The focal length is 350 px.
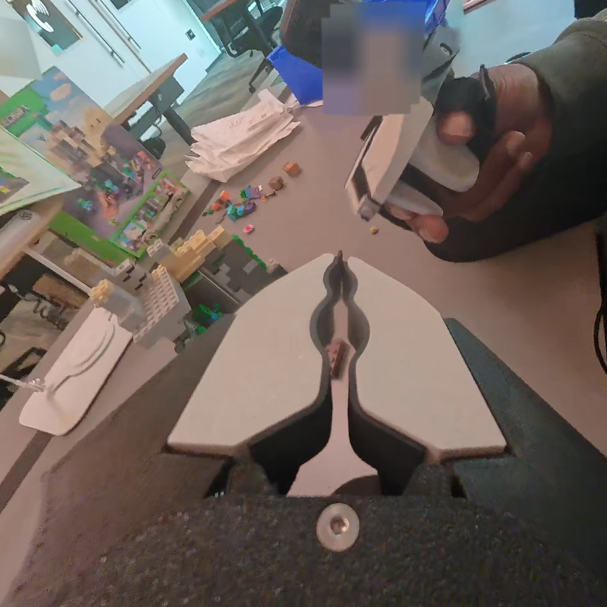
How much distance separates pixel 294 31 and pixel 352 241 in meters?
0.201

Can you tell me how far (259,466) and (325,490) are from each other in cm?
20.8

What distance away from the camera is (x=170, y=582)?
0.048 metres

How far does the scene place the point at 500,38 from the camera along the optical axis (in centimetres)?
45.8

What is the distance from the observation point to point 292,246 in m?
0.431

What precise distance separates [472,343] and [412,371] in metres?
0.019

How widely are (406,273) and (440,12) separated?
535 millimetres

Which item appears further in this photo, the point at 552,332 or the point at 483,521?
the point at 552,332

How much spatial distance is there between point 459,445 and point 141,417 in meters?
0.060

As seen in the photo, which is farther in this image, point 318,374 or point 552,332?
point 552,332

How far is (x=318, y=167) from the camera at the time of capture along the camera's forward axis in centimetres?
51.0

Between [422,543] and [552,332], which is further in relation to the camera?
[552,332]

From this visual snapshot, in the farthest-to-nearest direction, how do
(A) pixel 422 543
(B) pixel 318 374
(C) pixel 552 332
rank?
(C) pixel 552 332, (B) pixel 318 374, (A) pixel 422 543

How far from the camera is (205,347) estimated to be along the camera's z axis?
88mm

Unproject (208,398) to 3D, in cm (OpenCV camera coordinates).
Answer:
(-1.9, 1.9, 7.6)

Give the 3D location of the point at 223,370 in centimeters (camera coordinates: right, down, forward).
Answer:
(-1.7, 1.5, 8.1)

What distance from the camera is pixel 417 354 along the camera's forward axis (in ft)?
0.267

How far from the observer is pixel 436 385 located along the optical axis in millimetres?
73

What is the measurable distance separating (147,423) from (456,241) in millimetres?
271

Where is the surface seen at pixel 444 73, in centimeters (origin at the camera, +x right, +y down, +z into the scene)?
(7.1, -11.5, 16.2)

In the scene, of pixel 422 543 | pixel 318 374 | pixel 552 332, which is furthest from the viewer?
pixel 552 332

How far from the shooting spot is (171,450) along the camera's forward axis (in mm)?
67

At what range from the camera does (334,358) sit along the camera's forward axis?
0.291m
